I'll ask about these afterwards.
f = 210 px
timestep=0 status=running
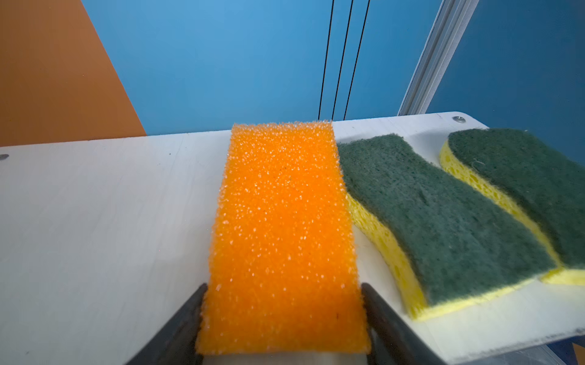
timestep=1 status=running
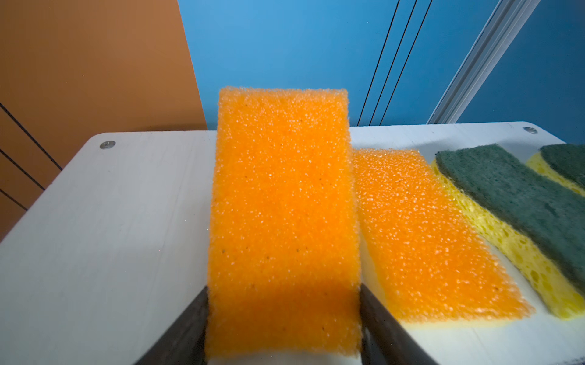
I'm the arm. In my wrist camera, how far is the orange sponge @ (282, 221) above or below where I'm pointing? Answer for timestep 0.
up by 0.033m
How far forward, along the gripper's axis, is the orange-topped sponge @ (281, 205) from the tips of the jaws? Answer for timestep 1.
roughly 0.016m
